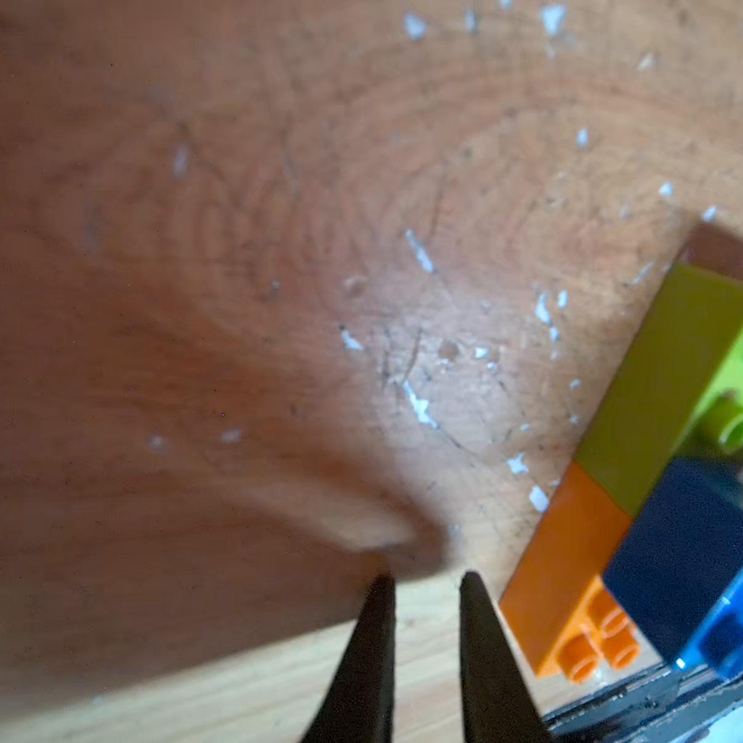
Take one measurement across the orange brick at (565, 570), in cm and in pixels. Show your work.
Actual size ≈ 5.0 cm
Opposite edges: (561, 483), (572, 681)
Apparent size = sqrt((572 - 561)^2 + (681 - 483)^2) = 198 px
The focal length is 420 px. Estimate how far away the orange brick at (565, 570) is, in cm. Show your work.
Depth = focal length * actual size / apparent size = 420 * 5.0 / 198 = 10.6 cm
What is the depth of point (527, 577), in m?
0.11
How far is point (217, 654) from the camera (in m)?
0.09
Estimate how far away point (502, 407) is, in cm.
8.7
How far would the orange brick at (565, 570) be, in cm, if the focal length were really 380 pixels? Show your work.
Depth = focal length * actual size / apparent size = 380 * 5.0 / 198 = 9.6 cm
